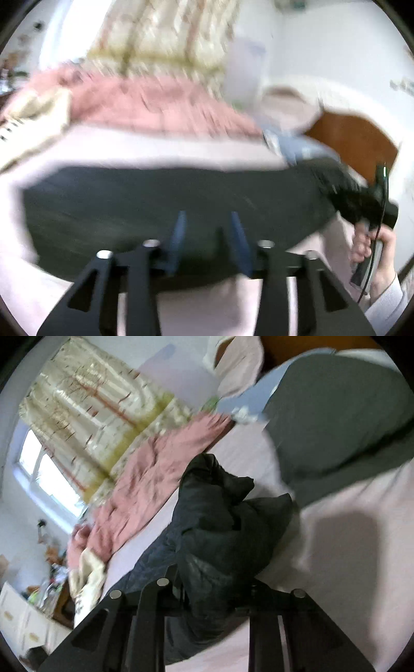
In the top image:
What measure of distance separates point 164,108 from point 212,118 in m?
0.204

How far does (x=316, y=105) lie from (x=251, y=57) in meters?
0.828

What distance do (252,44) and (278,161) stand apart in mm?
1312

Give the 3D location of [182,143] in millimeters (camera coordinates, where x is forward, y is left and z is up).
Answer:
(529, 79, 99)

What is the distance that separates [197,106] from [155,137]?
282 millimetres

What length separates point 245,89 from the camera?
4.538ft

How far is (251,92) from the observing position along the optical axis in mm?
1422

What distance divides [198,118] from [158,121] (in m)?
0.171

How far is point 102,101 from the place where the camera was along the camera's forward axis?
1.739 ft

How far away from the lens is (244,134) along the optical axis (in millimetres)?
702

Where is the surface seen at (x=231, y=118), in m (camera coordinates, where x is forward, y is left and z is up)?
(0.677, -0.110, 0.240)

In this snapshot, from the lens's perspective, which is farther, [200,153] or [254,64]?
[254,64]

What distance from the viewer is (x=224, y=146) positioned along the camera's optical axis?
0.604 metres

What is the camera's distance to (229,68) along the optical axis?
4.017ft

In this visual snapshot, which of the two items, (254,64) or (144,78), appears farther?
(254,64)

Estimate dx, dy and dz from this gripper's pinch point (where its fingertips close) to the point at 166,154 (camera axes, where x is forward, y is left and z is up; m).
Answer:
(0.306, 0.110, 0.086)

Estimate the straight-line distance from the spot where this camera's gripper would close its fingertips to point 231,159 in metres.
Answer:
0.398

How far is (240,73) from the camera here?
1.277m

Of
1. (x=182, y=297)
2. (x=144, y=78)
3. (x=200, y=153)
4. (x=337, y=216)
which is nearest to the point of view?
(x=182, y=297)

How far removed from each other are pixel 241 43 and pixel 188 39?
52.4 centimetres

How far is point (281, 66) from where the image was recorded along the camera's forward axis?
3.741 feet

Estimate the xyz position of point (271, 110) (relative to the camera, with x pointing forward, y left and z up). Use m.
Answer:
(0.946, -0.434, 0.414)

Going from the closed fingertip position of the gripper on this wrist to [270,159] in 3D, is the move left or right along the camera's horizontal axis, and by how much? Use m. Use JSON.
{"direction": "right", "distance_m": 0.263}

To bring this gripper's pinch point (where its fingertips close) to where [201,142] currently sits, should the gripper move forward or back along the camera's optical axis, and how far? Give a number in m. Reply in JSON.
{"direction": "forward", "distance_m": 0.448}

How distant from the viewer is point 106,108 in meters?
0.525

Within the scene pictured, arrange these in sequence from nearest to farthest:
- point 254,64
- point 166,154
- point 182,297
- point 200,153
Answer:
point 182,297
point 166,154
point 200,153
point 254,64

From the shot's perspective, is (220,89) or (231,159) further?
(220,89)
